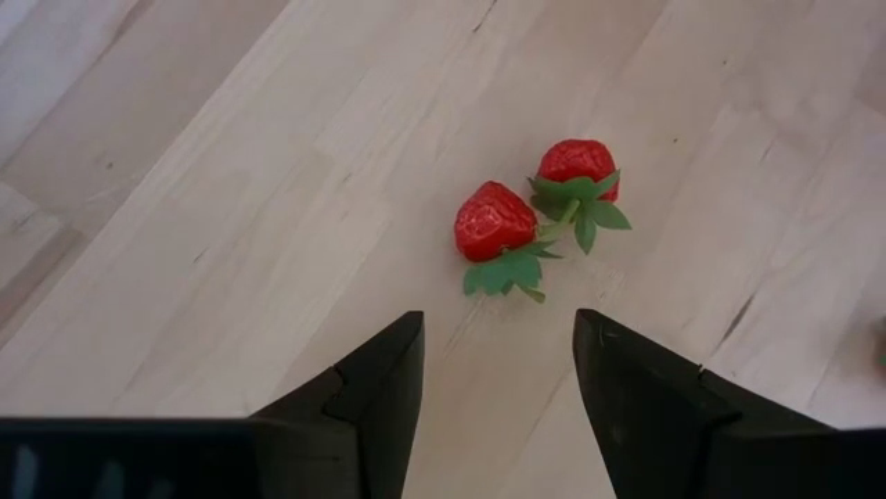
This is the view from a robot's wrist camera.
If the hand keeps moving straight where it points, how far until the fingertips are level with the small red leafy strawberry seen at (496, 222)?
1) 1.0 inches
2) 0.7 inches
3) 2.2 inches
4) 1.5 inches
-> 3
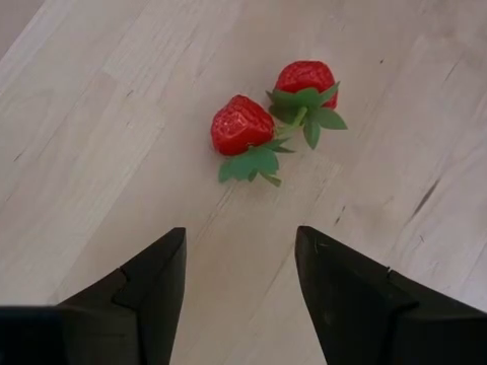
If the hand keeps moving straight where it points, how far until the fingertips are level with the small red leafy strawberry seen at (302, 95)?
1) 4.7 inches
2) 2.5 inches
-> 2
